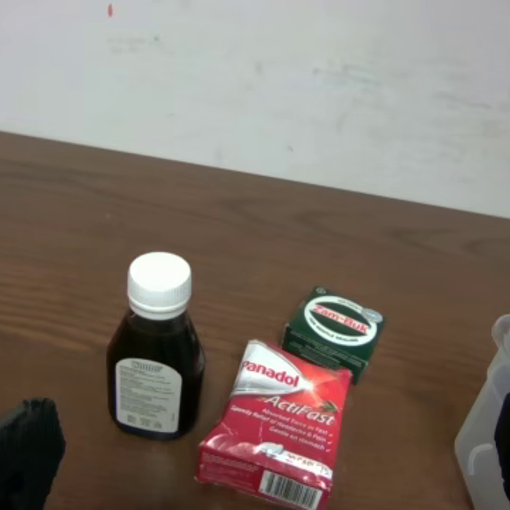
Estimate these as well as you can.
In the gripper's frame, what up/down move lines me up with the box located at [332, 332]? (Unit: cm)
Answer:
12 cm down
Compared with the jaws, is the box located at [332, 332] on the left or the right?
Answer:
Right
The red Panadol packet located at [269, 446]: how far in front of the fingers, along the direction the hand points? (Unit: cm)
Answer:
10 cm
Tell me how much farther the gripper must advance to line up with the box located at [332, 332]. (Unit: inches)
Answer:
8 in
